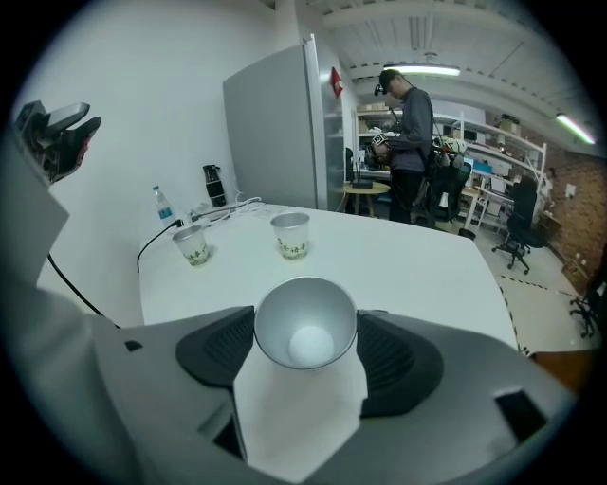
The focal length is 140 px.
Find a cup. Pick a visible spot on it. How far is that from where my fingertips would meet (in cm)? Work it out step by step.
Where the fingertips would meet: at (294, 305), depth ≈ 10.7 cm
Cup: at (294, 231), depth ≈ 25.1 cm
Forward = object depth − fingertip depth = 25.1 − 10.7 = 14.4 cm
Right of the fingertips ≈ -0.8 cm
Down from the fingertips ≈ -6.5 cm
Distance = √(forward² + right² + down²) = √(14.4² + (-0.8)² + (-6.5)²) = 15.8 cm
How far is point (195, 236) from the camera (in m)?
0.272
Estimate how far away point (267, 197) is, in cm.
77.2
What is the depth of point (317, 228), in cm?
42.0
